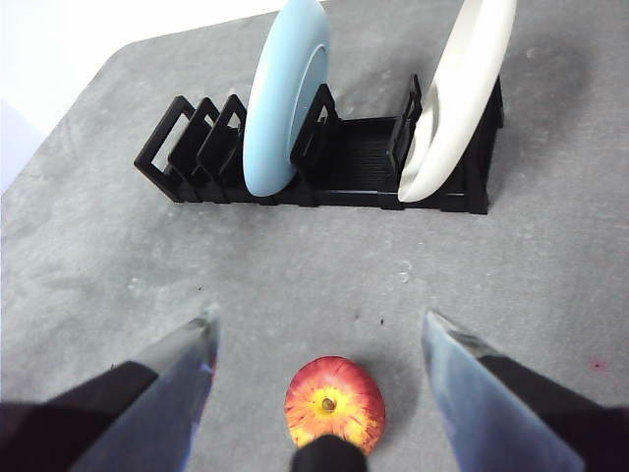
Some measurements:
What is the true 3D distance from the spot at pixel (540,416) to the apple near (335,401) (centimetres)? Just the number. 24.3
Range to the spot at pixel (543,151) (centimetres)? Just the number. 41.1
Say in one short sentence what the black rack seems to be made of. The rack seems to be made of plastic.
Find the distance between the apple near (335,401) and the camera. Report lengths in centimetres. Just the number. 30.4
From the camera's point of view, which is nearer: the spot at pixel (363,194) or the spot at pixel (28,72)? spot at pixel (363,194)
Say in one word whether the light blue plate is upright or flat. Upright
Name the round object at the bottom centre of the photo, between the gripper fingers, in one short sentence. It is a red and yellow apple.
